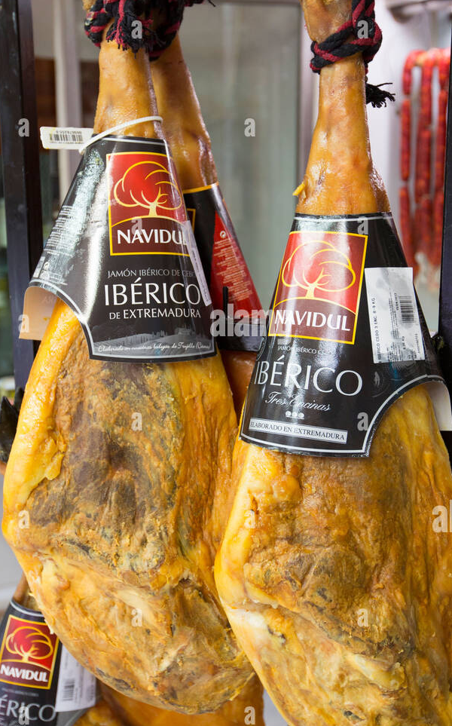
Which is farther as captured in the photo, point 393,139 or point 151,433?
point 393,139

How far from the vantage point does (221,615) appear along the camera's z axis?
2.38 feet

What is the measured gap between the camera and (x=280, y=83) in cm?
281

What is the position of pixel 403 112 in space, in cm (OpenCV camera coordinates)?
(60, -84, 261)

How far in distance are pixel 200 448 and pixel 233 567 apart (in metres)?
0.14

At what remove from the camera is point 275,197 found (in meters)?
2.94

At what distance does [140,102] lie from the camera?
0.71 metres

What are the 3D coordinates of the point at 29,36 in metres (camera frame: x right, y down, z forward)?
(-0.21, -0.35, 0.84)

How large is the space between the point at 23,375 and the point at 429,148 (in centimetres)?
202

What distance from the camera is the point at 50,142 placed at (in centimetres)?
78

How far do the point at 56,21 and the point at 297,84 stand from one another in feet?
2.84

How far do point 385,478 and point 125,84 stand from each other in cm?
42

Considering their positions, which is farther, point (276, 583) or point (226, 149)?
point (226, 149)

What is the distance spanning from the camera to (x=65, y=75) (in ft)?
7.34

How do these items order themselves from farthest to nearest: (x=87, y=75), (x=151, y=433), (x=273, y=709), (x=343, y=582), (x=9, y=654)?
(x=87, y=75) → (x=273, y=709) → (x=9, y=654) → (x=151, y=433) → (x=343, y=582)

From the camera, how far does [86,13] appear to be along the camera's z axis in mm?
746

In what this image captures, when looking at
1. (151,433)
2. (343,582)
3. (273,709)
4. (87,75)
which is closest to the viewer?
(343,582)

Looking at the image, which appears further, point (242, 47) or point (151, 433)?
point (242, 47)

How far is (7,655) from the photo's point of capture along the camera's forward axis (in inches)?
35.6

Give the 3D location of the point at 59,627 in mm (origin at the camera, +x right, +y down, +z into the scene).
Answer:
(-163, 258, 772)

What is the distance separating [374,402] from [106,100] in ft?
1.22

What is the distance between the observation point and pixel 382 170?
2781 millimetres
